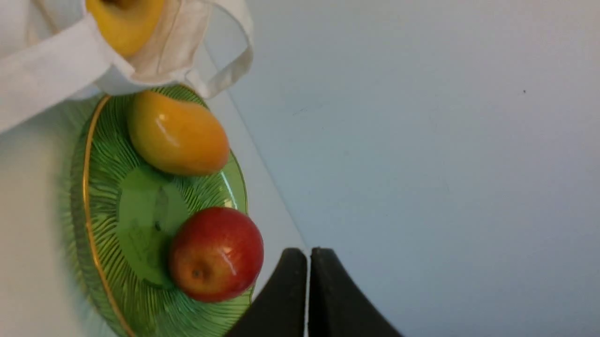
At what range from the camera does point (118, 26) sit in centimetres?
25.6

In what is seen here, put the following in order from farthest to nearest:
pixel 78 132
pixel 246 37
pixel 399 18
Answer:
1. pixel 399 18
2. pixel 246 37
3. pixel 78 132

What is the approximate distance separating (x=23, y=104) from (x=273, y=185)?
52.1 cm

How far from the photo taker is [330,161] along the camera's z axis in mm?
634

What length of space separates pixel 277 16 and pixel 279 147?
0.193 meters

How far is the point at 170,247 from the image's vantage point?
0.349m

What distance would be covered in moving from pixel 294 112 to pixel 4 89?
1.419 feet

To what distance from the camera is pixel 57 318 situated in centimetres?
25.2

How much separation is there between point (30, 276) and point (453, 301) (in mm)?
728

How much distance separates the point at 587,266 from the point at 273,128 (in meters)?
0.596

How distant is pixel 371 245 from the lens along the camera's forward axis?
728mm

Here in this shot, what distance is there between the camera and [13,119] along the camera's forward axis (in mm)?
173

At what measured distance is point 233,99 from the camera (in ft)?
1.900

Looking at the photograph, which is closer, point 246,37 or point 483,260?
point 246,37

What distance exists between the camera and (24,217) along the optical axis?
0.245 m

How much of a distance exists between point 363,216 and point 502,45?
32.1 cm

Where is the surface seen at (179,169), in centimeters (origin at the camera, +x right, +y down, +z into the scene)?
(-10.6, -0.4, 36.9)

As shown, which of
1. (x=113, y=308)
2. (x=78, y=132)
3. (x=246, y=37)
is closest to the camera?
(x=113, y=308)

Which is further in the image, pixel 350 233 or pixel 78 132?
pixel 350 233

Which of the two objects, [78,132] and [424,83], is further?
[424,83]

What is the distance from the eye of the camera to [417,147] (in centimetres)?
59.5

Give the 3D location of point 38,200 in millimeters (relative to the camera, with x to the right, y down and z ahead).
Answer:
(-159, 16, 257)

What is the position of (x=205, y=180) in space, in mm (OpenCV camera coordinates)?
(-96, 7, 422)
